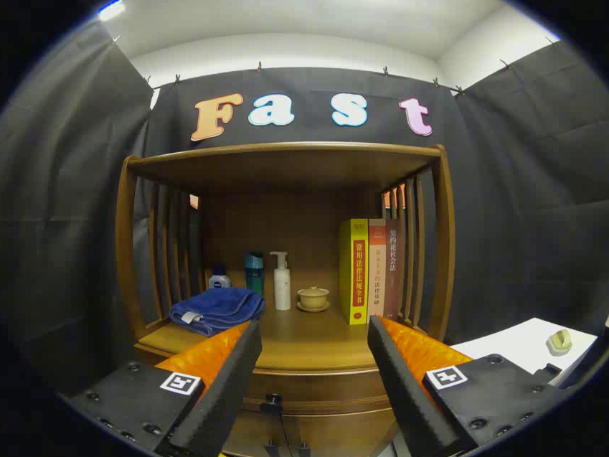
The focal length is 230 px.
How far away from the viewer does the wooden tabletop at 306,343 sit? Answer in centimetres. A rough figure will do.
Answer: 42
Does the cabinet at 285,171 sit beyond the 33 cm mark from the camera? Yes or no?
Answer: Yes
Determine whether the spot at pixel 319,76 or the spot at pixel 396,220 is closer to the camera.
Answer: spot at pixel 396,220
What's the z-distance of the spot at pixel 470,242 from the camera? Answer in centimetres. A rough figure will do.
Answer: 98
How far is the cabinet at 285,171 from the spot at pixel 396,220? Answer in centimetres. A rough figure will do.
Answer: 29
